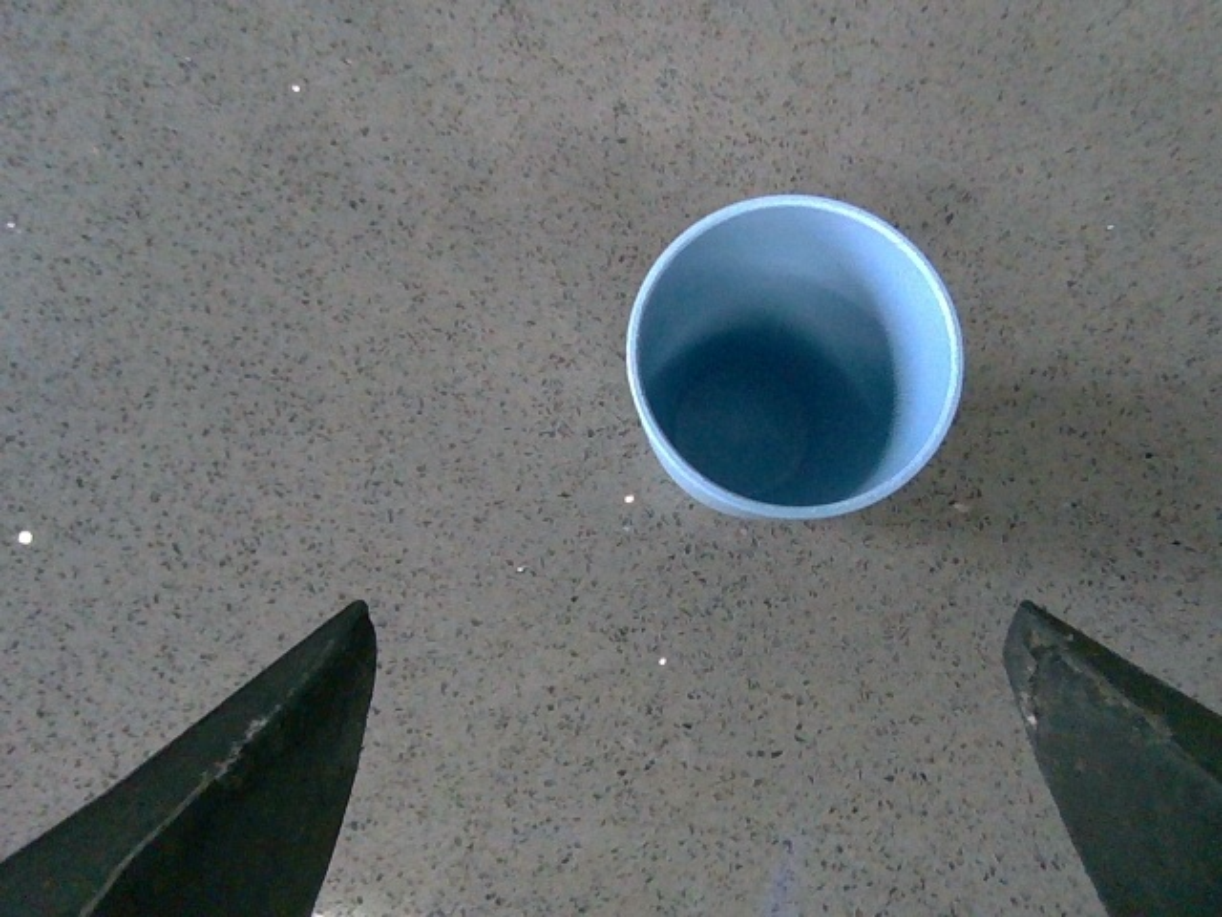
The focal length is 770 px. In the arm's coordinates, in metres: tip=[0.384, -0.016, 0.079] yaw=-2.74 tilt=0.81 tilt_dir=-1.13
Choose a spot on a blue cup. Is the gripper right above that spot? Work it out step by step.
Blue cup: at (795, 342)
Going straight down, the gripper lands at: (648, 668)
Gap right in the picture: about 0.048 m
Gap up in the picture: about 0.103 m
Picture right, in the arm's axes = (cos(yaw), sin(yaw)) = (cos(-2.74), sin(-2.74)) = (-0.920, -0.391)
Picture up, in the arm's axes = (-sin(yaw), cos(yaw)) = (0.391, -0.920)
Move = gap right * picture right + gap up * picture up = 0.048 * (-0.920, -0.391) + 0.103 * (0.391, -0.920) = (-0.004, -0.114) m
New position = tip + move = (0.384, -0.016) + (-0.004, -0.114) = (0.380, -0.130) m
Length of the move = sqrt((-0.004)^2 + (-0.114)^2) = 0.114 m
Lined up (within 0.02 m)? 0.114 >= 0.02, so no
